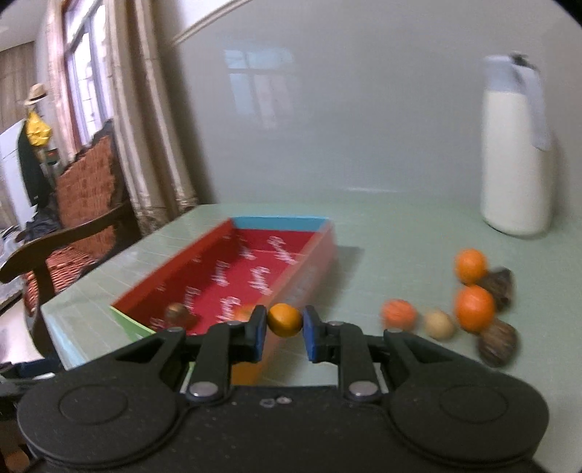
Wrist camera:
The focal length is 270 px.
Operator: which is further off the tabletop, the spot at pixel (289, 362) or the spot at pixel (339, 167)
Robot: the spot at pixel (339, 167)
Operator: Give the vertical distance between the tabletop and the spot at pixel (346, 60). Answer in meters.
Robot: ~0.296 m
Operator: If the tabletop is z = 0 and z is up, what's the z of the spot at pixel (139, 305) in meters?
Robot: ~0.035 m
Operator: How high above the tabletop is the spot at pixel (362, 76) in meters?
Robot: ~0.257 m
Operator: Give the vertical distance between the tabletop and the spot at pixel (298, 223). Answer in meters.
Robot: ~0.048 m
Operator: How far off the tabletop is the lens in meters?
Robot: ~0.187 m
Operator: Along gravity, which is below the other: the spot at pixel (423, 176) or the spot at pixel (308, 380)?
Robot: the spot at pixel (308, 380)
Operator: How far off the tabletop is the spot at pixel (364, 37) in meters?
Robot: ~0.339 m
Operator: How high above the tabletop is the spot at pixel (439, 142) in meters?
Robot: ~0.122 m
